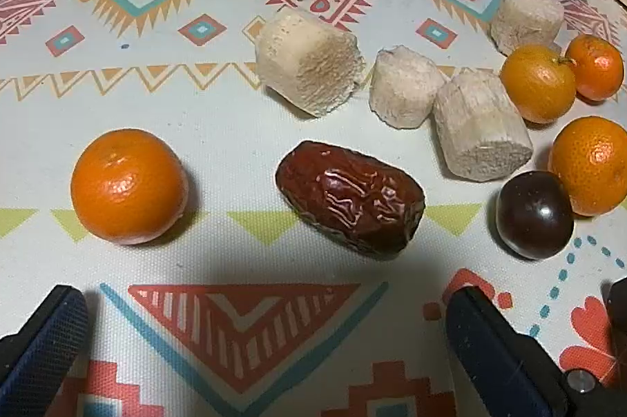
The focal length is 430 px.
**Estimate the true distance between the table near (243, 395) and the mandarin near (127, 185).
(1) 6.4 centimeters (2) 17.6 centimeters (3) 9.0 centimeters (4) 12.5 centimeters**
1

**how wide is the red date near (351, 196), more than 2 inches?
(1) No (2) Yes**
1

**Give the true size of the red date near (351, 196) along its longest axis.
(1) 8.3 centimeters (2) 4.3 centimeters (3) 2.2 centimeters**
2

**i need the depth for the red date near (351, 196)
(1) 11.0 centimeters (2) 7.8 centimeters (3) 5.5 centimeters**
1

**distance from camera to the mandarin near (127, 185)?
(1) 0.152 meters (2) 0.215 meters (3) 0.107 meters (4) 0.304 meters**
3

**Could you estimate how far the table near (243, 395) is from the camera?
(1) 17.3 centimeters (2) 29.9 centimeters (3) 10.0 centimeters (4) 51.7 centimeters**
3

